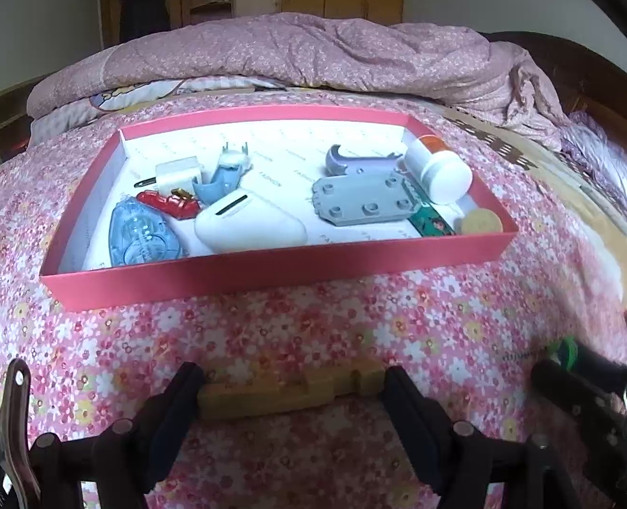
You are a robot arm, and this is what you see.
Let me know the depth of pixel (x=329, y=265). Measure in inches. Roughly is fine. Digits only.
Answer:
6
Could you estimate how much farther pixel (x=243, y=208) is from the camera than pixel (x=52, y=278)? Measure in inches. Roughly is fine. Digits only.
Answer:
2
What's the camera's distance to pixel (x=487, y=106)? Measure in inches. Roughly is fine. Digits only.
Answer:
27
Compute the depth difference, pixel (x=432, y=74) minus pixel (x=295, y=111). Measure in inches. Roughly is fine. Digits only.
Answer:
12
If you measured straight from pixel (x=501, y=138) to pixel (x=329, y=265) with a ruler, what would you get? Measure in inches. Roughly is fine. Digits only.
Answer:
28
